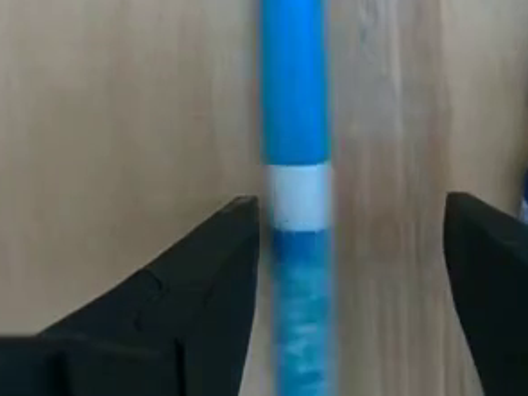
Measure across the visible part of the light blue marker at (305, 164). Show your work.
Actual span ≈ 1.1 cm
Edge pixels: (266, 166), (330, 164)
Apparent span = sqrt((330 - 266)^2 + (166 - 164)^2) = 64 px
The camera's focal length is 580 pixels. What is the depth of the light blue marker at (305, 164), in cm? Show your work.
Distance from the camera = focal length * actual span / apparent span = 580 * 1.1 / 64 = 10.0 cm
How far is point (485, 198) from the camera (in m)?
0.11
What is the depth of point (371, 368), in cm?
11.2
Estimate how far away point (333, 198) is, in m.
0.11
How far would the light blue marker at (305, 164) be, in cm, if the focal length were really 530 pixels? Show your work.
Distance from the camera = focal length * actual span / apparent span = 530 * 1.1 / 64 = 9.1 cm
